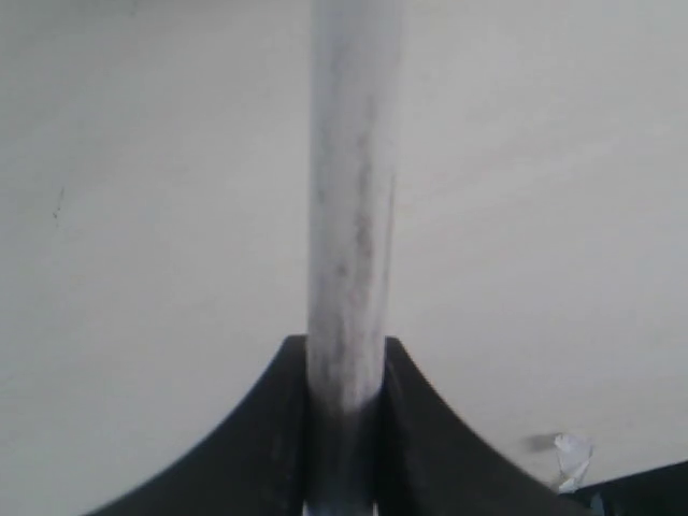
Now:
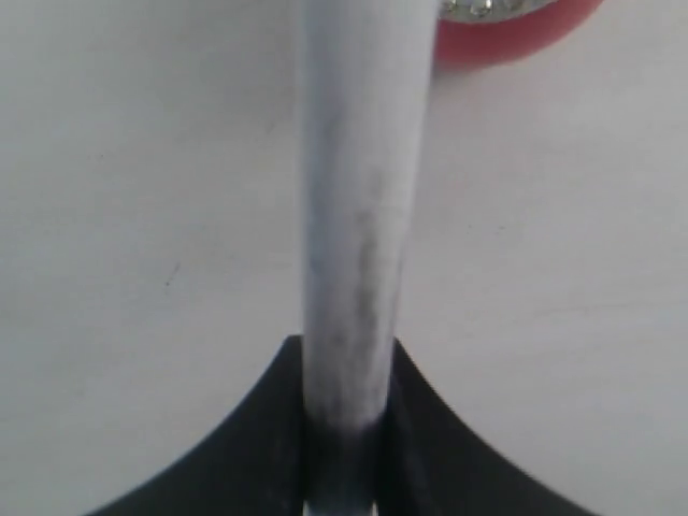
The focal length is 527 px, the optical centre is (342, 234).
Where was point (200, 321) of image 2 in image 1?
[110, 254]
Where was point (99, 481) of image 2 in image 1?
[43, 446]
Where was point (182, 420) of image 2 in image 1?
[116, 366]
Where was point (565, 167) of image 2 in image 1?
out of view
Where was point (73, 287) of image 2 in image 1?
out of view
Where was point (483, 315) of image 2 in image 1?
[421, 185]
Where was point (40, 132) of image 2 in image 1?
out of view
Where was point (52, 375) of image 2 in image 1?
out of view
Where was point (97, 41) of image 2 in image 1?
out of view
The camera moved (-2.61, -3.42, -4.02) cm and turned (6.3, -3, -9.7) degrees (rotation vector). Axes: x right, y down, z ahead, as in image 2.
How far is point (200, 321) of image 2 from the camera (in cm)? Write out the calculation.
Same point in image 1: (110, 254)
Lens distortion: small
With the camera's turn undone = (110, 254) rotated by (-6.3, 3, 9.7) degrees = (136, 274)
Shift in x = 136 - 200 = -64 px
Pixels from centre = 136 - 342 = -206 px
Depth = (focal length * move right - pixels from centre * move ahead) / shift = (527 * (-2.61) - (-206) * (-4.02)) / (-64) = (-1375.47 - 828.12) / (-64) = -2203.59 / (-64) = 34.4 cm
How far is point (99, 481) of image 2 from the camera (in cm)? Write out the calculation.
Same point in image 1: (43, 446)
Lens distortion: small
With the camera's turn undone = (43, 446) rotated by (-6.3, 3, 9.7) degrees = (29, 455)
Shift in x = 29 - 99 = -70 px
Pixels from centre = 29 - 342 = -313 px
Depth = (focal length * move right - pixels from centre * move ahead) / shift = (527 * (-2.61) - (-313) * (-4.02)) / (-70) = (-1375.47 - 1258.26) / (-70) = -2633.73 / (-70) = 37.6 cm
